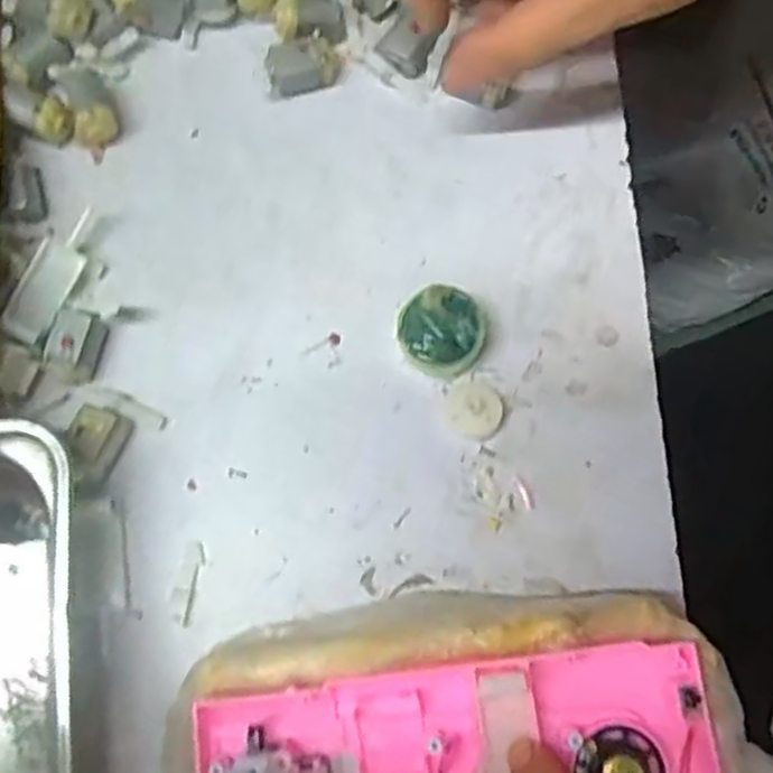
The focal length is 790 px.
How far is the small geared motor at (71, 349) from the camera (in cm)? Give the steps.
Endpoints: (91, 312), (67, 382)
True span ≈ 2.9 cm
Span in pixels = √((91 − 67)² + (382 − 312)²) = 74 px
Depth = focal length × true span ÷ span in pixels = 790 × 2.9 ÷ 74 = 31.0 cm
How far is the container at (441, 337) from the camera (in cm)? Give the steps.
Endpoints: (441, 283), (441, 378)
True span ≈ 3.7 cm
Span in pixels = 378 − 283 = 95 px
Depth = focal length × true span ÷ span in pixels = 790 × 3.7 ÷ 95 = 30.8 cm
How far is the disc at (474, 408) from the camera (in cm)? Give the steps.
Endpoints: (474, 378), (474, 439)
True span ≈ 2.4 cm
Span in pixels = 439 − 378 = 61 px
Depth = focal length × true span ÷ span in pixels = 790 × 2.4 ÷ 61 = 31.1 cm
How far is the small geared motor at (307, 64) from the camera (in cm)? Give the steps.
Endpoints: (264, 66), (341, 66)
True span ≈ 3.3 cm
Span in pixels = 341 − 264 = 77 px
Depth = focal length × true span ÷ span in pixels = 790 × 3.3 ÷ 77 = 33.9 cm
